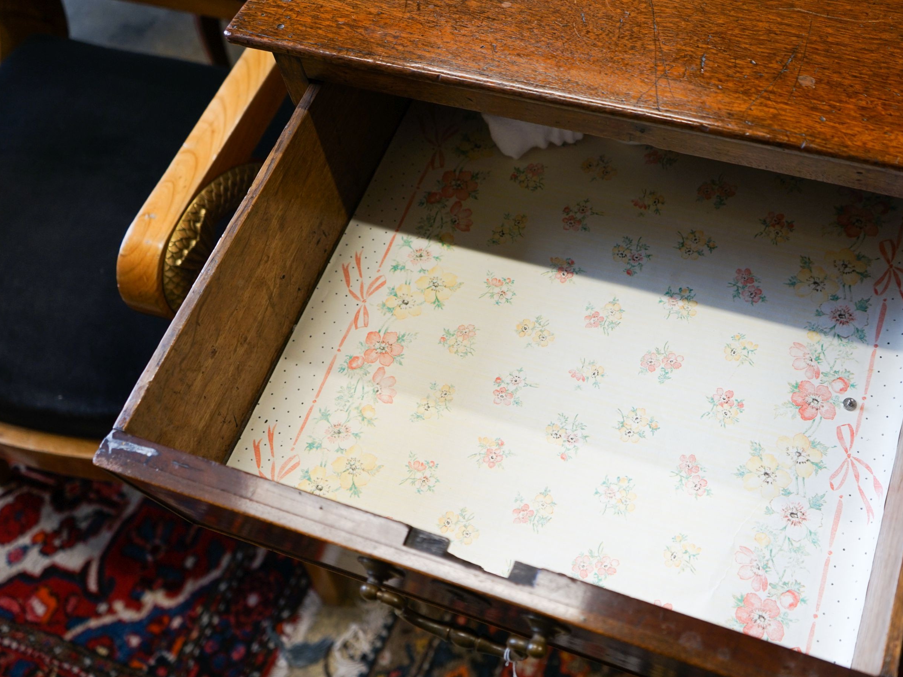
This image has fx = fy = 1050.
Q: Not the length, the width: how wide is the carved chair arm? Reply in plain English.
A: About 5.9 centimetres, judging by the image.
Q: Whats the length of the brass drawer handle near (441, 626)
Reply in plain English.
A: About 11.7 centimetres.
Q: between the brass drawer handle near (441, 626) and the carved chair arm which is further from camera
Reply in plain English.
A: I'd go with the carved chair arm.
